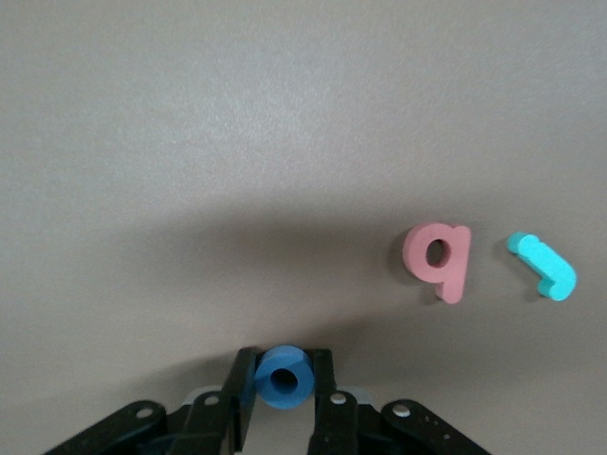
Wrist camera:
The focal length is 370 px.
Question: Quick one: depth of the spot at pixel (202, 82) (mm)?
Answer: 143 millimeters

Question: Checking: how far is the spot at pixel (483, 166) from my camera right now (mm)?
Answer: 153 millimeters

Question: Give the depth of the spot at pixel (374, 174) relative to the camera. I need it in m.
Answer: 0.151 meters

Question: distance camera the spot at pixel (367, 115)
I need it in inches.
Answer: 5.8 inches

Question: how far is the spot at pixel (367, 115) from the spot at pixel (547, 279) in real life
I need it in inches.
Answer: 4.1 inches

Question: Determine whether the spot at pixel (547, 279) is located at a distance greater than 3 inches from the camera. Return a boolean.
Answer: true

